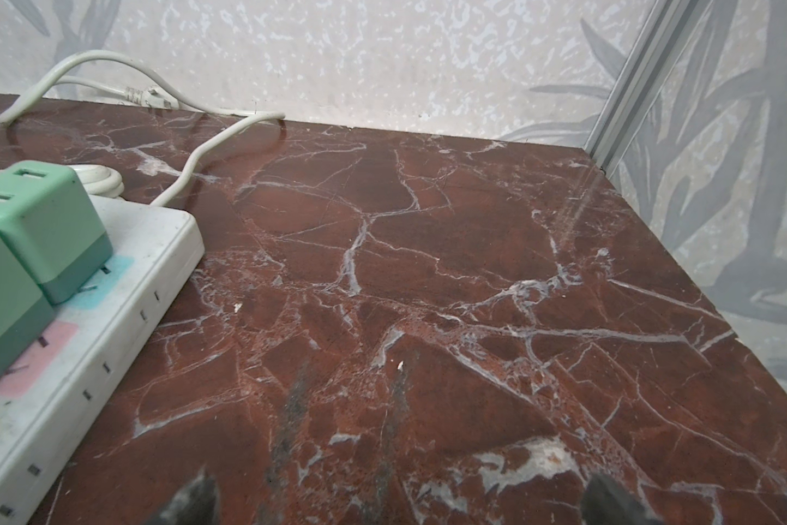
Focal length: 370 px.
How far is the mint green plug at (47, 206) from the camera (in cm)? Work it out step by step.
True size ≈ 4.0 cm
Edges: (12, 250), (75, 173)
Size in the image = √((75 - 12)² + (250 - 173)²) = 99 px
Depth = focal length · true size / size in the image = 370 · 4.0 / 99 = 14.9 cm
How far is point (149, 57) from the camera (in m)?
0.373
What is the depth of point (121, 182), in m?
0.259
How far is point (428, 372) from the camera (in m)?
0.209
